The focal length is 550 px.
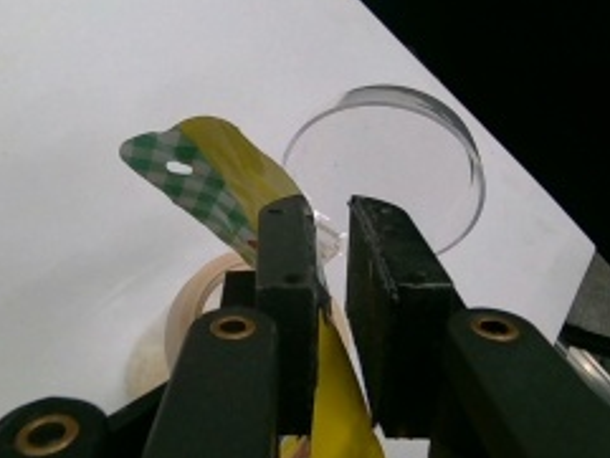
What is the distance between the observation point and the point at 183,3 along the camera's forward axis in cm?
41.5

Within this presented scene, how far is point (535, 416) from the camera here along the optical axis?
0.059 meters

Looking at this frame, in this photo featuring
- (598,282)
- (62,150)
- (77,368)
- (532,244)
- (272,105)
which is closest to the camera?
(77,368)

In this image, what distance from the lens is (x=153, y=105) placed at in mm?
363

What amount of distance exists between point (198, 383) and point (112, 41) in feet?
1.182

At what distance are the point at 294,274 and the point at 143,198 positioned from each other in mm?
267

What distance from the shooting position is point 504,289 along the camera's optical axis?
0.448 m

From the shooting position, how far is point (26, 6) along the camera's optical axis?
0.348m

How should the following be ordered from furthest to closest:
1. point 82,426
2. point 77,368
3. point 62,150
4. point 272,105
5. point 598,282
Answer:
1. point 598,282
2. point 272,105
3. point 62,150
4. point 77,368
5. point 82,426

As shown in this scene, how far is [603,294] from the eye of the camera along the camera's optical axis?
1.561m

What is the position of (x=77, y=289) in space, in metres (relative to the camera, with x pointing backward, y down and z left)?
(-0.288, 0.033, 0.123)

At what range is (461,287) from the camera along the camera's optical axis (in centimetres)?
42.6

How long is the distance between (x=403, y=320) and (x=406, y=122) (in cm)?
13.2

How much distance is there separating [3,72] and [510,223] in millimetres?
404

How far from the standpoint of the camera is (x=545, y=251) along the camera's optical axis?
19.36 inches

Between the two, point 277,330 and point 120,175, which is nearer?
point 277,330

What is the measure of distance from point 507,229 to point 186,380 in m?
0.458

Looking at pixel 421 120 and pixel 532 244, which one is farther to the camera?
pixel 532 244

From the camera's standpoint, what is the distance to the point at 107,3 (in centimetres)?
38.1

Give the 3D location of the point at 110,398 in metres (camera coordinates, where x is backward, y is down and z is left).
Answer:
(-0.274, 0.087, 0.100)

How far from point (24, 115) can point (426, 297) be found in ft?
1.011

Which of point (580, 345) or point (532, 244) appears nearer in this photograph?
point (532, 244)

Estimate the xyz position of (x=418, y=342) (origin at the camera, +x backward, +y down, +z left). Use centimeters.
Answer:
(-8.2, 1.7, -1.7)
